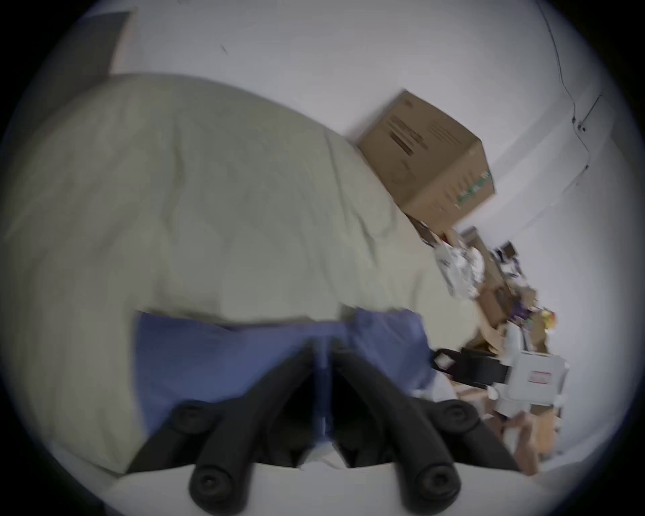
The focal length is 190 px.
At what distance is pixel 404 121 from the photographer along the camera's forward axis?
0.807m

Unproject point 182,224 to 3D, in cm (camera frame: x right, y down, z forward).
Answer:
(-18.3, -4.5, 20.4)

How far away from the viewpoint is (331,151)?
2.355ft

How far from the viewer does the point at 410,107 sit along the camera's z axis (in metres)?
0.769

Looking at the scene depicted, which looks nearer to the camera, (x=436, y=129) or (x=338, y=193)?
(x=338, y=193)

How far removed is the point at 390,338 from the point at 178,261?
32.6 centimetres

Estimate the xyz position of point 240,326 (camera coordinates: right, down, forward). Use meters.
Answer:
(-0.092, 0.075, 0.192)

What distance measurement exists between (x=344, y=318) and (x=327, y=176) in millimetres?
419

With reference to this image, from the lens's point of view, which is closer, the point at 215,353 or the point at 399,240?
the point at 215,353

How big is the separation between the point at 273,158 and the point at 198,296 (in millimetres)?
375

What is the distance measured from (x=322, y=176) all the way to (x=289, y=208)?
23.0 cm

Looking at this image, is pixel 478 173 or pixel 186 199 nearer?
pixel 186 199

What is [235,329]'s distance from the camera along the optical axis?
18.7 centimetres

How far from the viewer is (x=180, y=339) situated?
0.140 metres

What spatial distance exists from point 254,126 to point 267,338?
0.568 meters

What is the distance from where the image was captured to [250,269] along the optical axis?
23.7 centimetres

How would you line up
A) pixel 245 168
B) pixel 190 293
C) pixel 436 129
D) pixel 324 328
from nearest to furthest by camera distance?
pixel 190 293, pixel 324 328, pixel 245 168, pixel 436 129

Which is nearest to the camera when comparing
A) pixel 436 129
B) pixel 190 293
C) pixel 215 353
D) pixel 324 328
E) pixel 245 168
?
pixel 215 353

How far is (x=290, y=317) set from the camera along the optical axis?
0.235m

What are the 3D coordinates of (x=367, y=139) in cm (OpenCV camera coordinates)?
(27.6, -74.0, 102.0)

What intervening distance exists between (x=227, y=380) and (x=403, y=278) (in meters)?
0.463

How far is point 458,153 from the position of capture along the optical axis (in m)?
0.586

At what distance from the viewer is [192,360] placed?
5.36 inches
